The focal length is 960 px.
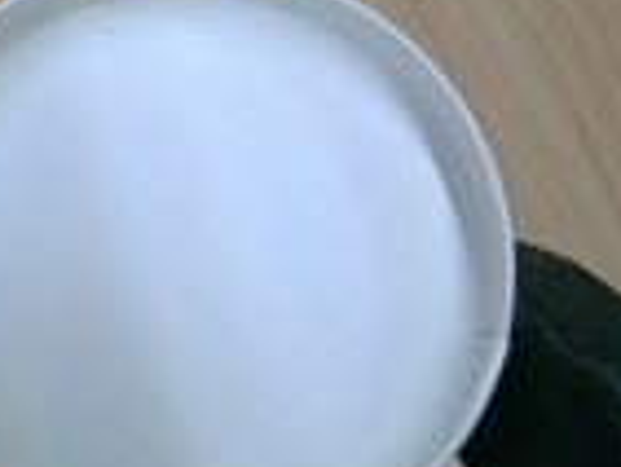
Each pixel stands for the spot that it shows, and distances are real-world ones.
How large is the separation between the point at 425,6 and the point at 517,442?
32.7cm

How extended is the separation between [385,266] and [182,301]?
18 mm

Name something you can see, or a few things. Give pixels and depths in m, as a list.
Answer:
- top cup (178, 301): 0.082 m

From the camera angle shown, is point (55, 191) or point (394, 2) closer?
point (55, 191)

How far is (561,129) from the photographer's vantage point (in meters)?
0.387

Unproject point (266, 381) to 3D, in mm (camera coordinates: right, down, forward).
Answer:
(-4, 12, 82)

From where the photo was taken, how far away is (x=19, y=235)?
0.081 m

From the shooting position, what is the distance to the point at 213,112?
89 mm

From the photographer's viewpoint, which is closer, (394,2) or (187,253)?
(187,253)

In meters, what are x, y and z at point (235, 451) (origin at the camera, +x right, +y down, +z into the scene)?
(-0.006, 0.018, 0.079)

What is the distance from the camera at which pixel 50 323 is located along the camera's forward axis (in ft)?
0.261

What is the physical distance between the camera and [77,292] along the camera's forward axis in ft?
0.266

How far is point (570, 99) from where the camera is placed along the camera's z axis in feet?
1.288

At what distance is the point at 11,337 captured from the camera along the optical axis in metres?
0.079

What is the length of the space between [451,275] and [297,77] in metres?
0.023

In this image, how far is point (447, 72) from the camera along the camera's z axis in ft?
1.278
